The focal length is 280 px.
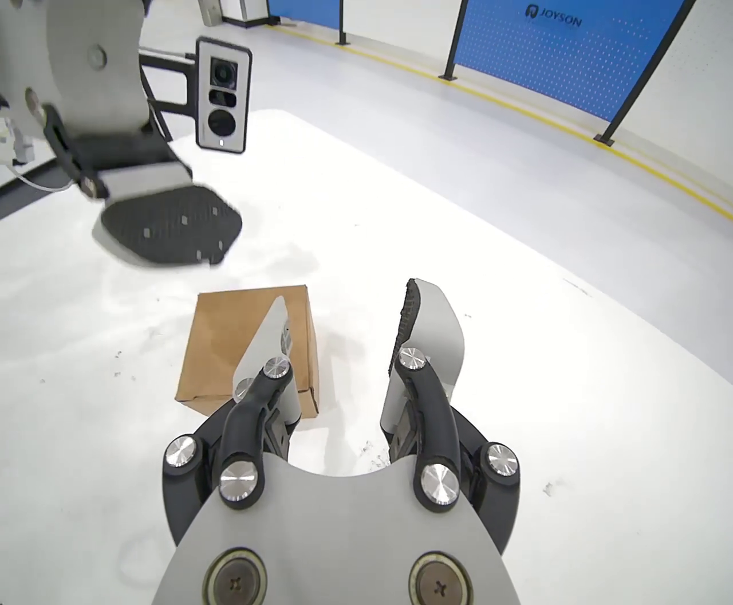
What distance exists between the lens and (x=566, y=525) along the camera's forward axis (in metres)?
0.188

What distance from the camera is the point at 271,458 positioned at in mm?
65

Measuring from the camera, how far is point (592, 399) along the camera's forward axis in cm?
23.8

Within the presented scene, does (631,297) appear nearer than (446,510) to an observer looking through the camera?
No

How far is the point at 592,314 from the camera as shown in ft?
0.937

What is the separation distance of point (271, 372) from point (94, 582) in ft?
0.807

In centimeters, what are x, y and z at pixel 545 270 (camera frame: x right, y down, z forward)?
(23.9, -3.3, 31.8)

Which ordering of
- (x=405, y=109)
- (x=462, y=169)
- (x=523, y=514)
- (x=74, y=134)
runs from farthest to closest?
1. (x=405, y=109)
2. (x=462, y=169)
3. (x=523, y=514)
4. (x=74, y=134)

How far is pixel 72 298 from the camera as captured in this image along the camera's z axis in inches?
11.92

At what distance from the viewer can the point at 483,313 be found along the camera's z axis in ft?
0.944

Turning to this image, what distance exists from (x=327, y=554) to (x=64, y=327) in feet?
1.231

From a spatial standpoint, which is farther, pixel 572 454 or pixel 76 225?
pixel 76 225

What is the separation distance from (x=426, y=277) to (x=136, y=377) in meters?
0.305

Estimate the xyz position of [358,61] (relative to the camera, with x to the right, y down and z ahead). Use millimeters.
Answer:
(114, -2201, 2449)

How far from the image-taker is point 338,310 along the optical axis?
0.959 ft

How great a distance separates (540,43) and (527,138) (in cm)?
77.3

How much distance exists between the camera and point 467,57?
2137mm

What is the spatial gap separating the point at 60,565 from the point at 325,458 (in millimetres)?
205

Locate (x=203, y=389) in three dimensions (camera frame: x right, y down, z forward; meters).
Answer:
(-0.090, 0.057, 0.173)

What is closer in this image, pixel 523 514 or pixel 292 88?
pixel 523 514

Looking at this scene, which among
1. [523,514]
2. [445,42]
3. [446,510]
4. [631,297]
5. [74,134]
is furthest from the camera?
[445,42]

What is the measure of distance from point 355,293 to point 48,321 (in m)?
0.329

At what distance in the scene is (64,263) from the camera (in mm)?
332
